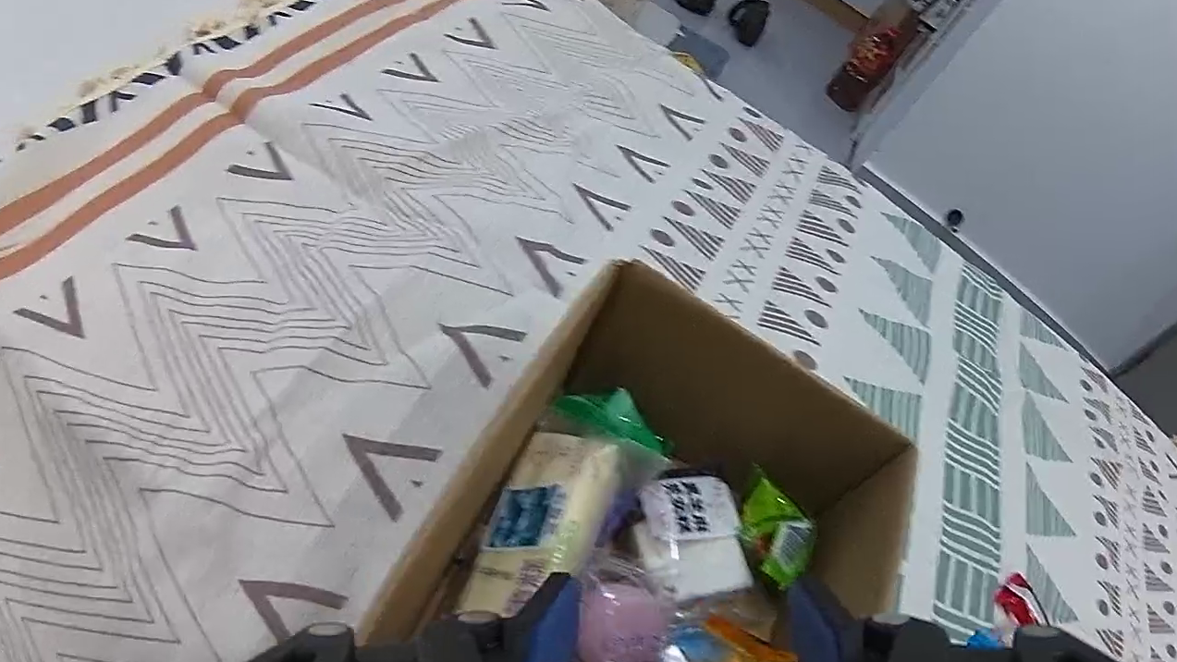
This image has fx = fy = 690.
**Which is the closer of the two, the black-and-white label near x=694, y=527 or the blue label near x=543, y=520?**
The blue label.

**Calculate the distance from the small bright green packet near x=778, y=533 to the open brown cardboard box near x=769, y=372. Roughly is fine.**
3 in.

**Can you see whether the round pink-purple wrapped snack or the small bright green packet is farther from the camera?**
The small bright green packet.

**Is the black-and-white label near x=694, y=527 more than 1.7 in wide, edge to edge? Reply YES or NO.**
NO.

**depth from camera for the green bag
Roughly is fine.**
12 in.

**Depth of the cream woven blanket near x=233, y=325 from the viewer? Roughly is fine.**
11 in.

